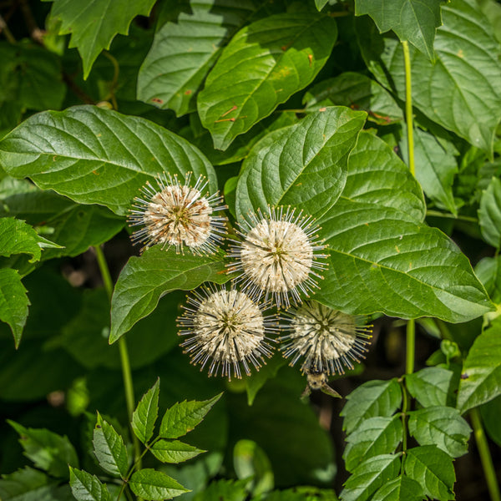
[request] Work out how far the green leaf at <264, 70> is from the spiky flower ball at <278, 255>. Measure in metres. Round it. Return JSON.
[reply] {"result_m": 0.09}
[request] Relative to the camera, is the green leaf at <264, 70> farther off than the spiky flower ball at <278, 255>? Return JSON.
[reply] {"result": true}
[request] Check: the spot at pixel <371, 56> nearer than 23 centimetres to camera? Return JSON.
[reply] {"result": false}
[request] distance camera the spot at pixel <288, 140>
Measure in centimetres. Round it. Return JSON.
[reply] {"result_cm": 27}
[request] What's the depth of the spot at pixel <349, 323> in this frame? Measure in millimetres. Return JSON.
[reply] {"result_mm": 280}
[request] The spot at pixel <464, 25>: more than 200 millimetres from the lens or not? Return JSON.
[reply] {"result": true}
